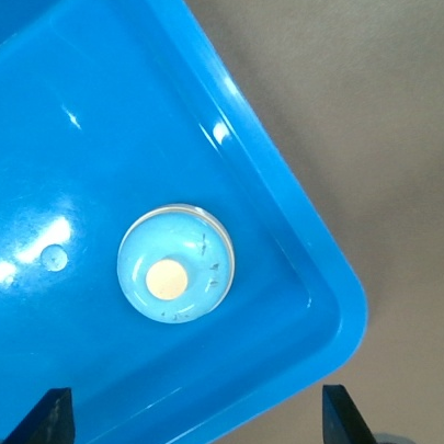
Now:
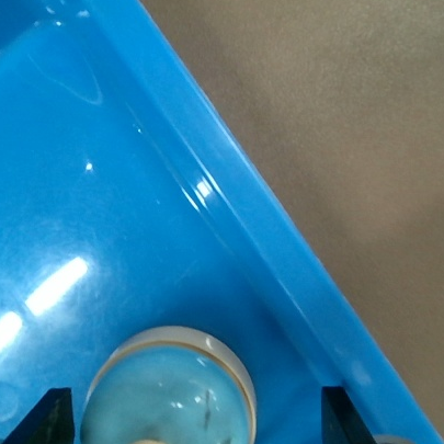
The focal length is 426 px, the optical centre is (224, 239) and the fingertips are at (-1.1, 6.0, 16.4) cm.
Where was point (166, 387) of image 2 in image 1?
[177, 231]
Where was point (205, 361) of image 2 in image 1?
[201, 220]
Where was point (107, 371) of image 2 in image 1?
[138, 224]
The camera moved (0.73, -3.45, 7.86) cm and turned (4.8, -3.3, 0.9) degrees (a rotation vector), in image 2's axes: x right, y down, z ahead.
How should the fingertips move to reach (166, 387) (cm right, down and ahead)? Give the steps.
Same point in image 1: (177, 231)
Lens distortion: small
Corrected for the turn = (177, 231) rotated by (-4.8, 3.3, -0.9) degrees = (202, 267)
Shift in y = 267 - 387 = -120 px
Pixels from centre = 267 - 239 = 28 px
Depth = (focal length × move down - pixels from centre × move ahead) / shift = (426 × (-3.45) - 28 × 7.86) / (-120) = (-1469.7 - 220.08) / (-120) = -1689.78 / (-120) = 14.1 cm
Right of the camera = (x - centre x) × depth / focal length = (166 - 224) × 14.1 / 426 = -1.9 cm
Down from the camera = (y - centre y) × depth / focal length = (387 - 239) × 14.1 / 426 = 4.9 cm
Offset = (right, down, depth) - fingertips = (-1.9, 4.9, 14.1) - (-1.1, 6.0, 16.4) = (-0.8, -1.1, -2.3) cm
Would the fingertips close on that exact spot? maybe
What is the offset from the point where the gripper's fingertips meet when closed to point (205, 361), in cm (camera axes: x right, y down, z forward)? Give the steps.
Same point in image 1: (201, 220)
Lens distortion: small
Corrected for the turn = (201, 220) rotated by (-4.8, 3.3, -0.9) degrees = (226, 256)
Shift in y = 256 - 361 = -105 px
Pixels from centre = 256 - 239 = 17 px
Depth = (focal length × move down - pixels from centre × move ahead) / shift = (426 × (-3.45) - 17 × 7.86) / (-105) = (-1469.7 - 133.62) / (-105) = -1603.32 / (-105) = 15.3 cm
Right of the camera = (x - centre x) × depth / focal length = (205 - 224) × 15.3 / 426 = -0.7 cm
Down from the camera = (y - centre y) × depth / focal length = (361 - 239) × 15.3 / 426 = 4.4 cm
Offset = (right, down, depth) - fingertips = (-0.7, 4.4, 15.3) - (-1.1, 6.0, 16.4) = (0.4, -1.6, -1.1) cm
Would the fingertips close on that exact spot? maybe
